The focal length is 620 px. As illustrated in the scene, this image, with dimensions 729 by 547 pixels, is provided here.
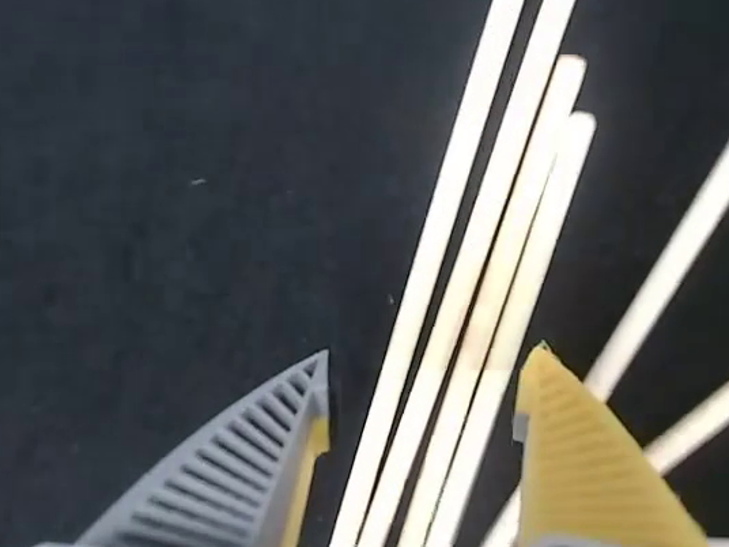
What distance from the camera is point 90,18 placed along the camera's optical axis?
0.12 metres

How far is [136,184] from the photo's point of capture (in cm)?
12.5

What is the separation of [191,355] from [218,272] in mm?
20

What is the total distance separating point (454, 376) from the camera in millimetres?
138

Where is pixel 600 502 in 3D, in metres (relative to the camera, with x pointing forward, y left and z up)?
(0.089, -0.034, -0.033)

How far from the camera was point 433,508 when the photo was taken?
0.15 meters

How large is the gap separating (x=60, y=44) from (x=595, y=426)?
12.1cm

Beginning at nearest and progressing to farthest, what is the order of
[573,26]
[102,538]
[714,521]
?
[102,538]
[573,26]
[714,521]

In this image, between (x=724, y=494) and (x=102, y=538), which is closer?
(x=102, y=538)

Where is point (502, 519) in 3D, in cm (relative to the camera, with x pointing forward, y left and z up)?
(14.7, -3.3, -5.8)

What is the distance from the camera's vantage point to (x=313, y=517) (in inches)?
5.74

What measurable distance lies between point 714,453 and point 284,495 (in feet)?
0.34

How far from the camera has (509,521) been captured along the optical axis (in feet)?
0.48

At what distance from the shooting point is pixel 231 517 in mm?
87

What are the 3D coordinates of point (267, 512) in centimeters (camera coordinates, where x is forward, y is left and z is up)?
(8.9, 1.4, -3.4)

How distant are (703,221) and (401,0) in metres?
0.08

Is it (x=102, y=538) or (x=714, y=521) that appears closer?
(x=102, y=538)

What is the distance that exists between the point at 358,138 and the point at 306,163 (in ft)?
0.04

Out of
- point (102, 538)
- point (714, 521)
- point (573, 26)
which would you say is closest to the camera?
point (102, 538)

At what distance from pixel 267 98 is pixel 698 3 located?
84 mm

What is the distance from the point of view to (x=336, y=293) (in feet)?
0.43

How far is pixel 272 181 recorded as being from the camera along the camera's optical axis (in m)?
0.12
